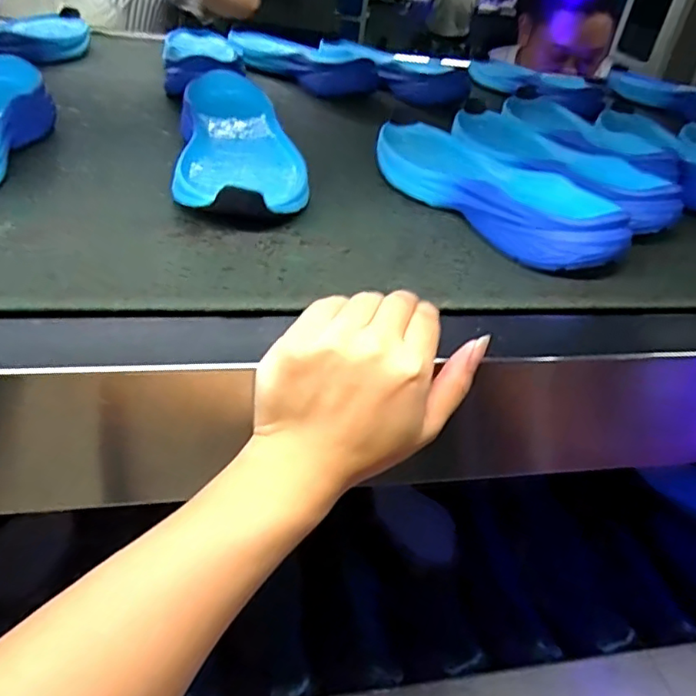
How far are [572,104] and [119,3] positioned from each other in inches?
35.03

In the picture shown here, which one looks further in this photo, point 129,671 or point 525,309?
point 525,309

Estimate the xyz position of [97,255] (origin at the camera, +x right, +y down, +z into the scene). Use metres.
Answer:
(-0.152, -0.056, 0.354)

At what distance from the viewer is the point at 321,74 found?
72.1 cm

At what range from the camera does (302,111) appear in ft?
2.22

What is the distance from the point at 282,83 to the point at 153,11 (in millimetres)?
617

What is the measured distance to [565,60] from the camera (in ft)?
3.97

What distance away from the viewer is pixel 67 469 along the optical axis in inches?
30.17

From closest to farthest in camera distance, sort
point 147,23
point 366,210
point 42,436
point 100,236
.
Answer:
1. point 100,236
2. point 366,210
3. point 42,436
4. point 147,23

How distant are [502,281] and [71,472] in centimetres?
64.1

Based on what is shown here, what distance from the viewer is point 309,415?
272 mm

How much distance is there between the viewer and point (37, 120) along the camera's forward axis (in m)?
0.49

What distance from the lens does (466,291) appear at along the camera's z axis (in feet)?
1.23

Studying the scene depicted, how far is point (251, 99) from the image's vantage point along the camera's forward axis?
557 millimetres

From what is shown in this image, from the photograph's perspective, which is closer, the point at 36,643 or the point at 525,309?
the point at 36,643

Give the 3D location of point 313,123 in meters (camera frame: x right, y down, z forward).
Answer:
(-0.039, -0.248, 0.644)

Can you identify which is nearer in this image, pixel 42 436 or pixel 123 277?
pixel 123 277

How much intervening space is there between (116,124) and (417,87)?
37.6 cm

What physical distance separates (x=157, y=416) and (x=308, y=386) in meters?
0.62

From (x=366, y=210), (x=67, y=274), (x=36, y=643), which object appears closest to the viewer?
(x=36, y=643)

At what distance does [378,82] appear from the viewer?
0.74 metres

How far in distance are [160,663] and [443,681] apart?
463 mm

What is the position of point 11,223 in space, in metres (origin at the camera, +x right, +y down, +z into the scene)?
(-0.217, -0.080, 0.376)
